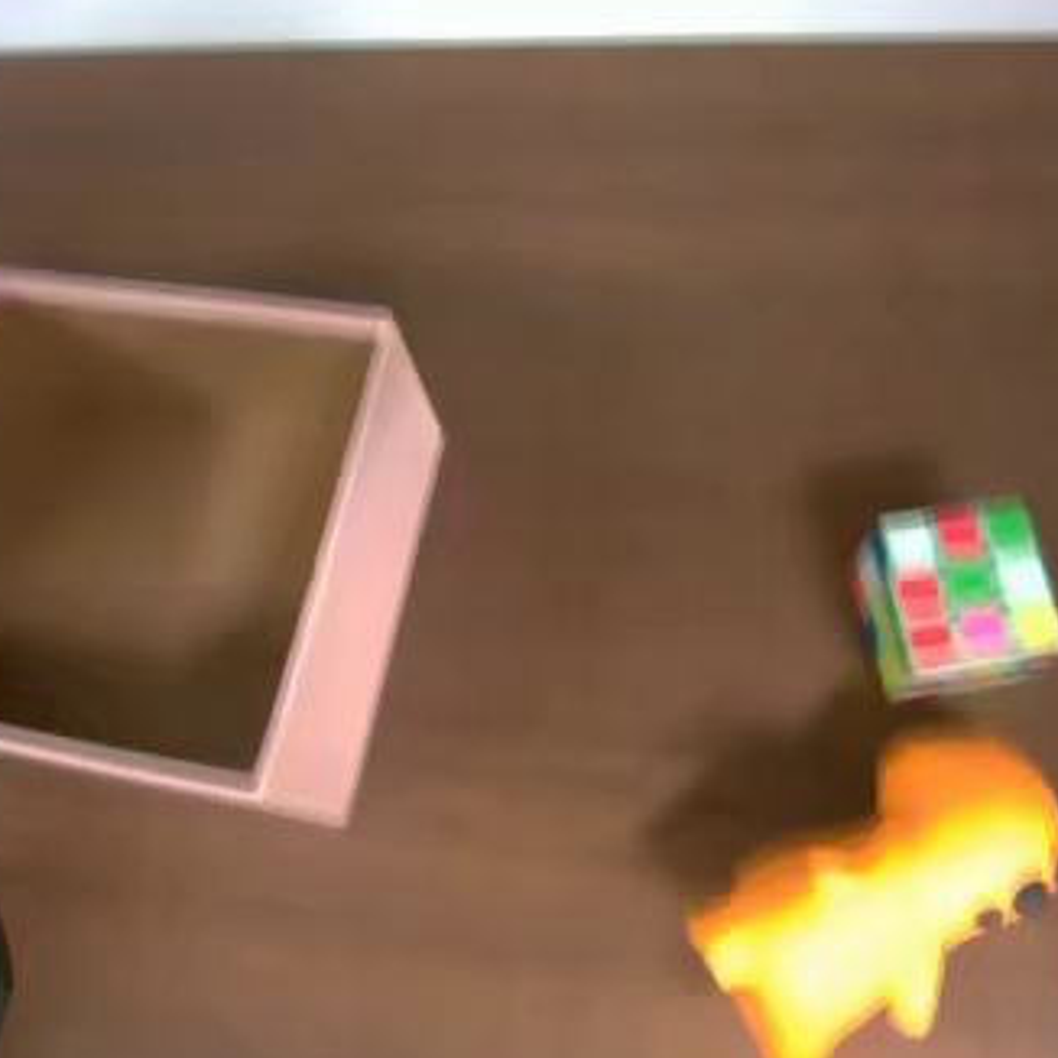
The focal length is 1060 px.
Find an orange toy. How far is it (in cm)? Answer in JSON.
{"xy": [835, 926], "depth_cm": 36.0}
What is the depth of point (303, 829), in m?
0.449
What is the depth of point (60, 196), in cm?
59.4
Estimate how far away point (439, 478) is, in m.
0.500
